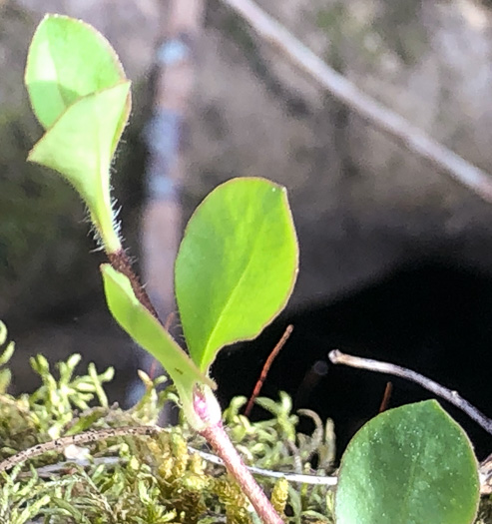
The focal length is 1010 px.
* **the reddish stem at pixel 241,472 distance to camera:** 8.2 centimetres
* **the spot at 127,443 z-depth:** 10.4 centimetres
* **the plant stem at pixel 209,413 depth value:** 8.0 centimetres
* **dist the spot at 98,206 to the large oval leaf at pixel 235,265:** 1.4 centimetres
* **the reddish stem at pixel 241,472 → the spot at 370,448 length:** 1.1 centimetres
* **range to the large oval leaf at pixel 235,265:** 7.7 centimetres
* **Euclidean distance the plant stem at pixel 209,413 to the spot at 127,443:** 2.7 centimetres
* **the spot at 403,445 distance from lens:** 7.7 centimetres
